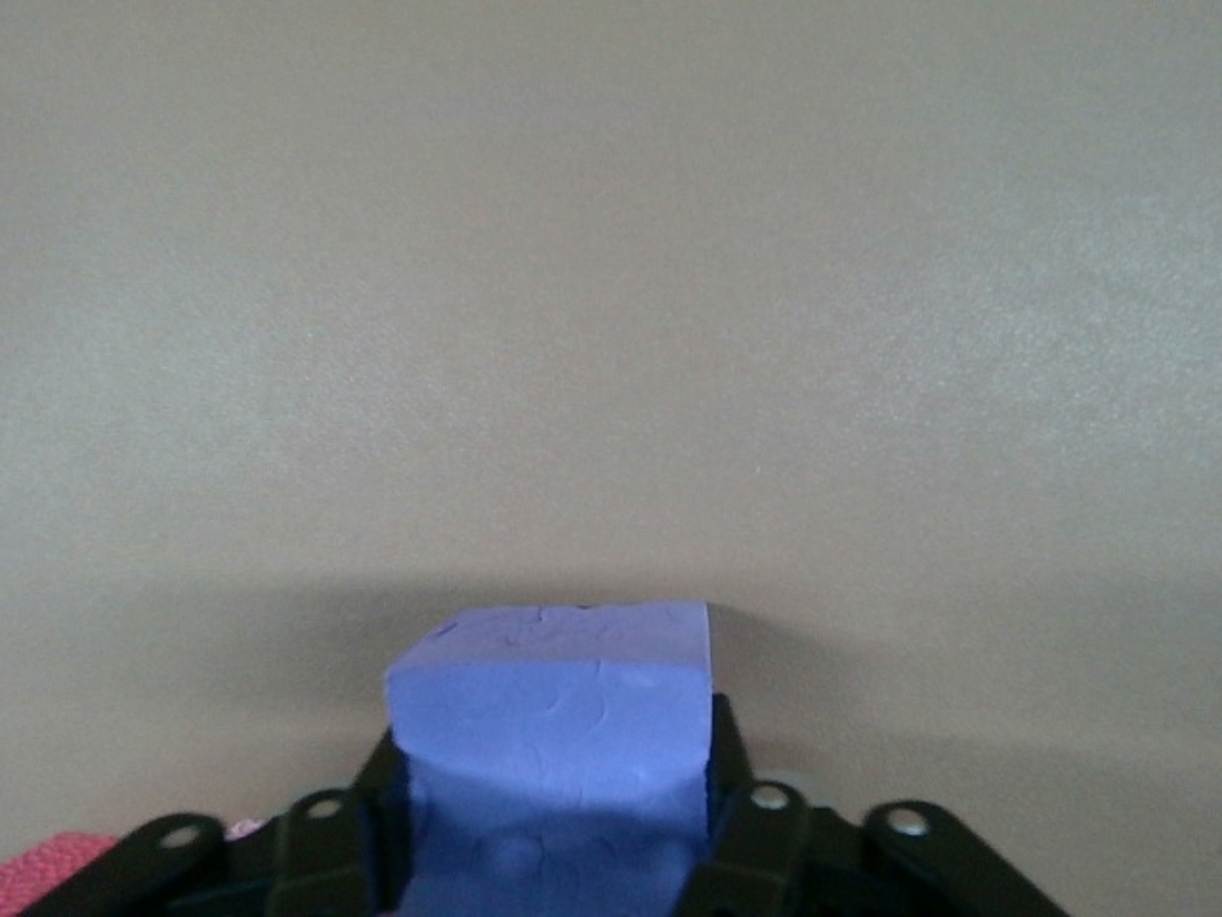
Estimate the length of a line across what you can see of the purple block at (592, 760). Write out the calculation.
Actual size: about 4.8 cm
Edges: (412, 767), (707, 757)
Apparent size = sqrt((707 - 412)^2 + (767 - 757)^2) = 295 px
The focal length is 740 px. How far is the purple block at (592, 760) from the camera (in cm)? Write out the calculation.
Depth = focal length * actual size / apparent size = 740 * 4.8 / 295 = 12.0 cm
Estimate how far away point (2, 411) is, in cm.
21.8
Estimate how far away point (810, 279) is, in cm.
17.7
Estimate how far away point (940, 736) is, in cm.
16.8
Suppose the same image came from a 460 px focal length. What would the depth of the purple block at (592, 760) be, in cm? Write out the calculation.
Depth = focal length * actual size / apparent size = 460 * 4.8 / 295 = 7.5 cm
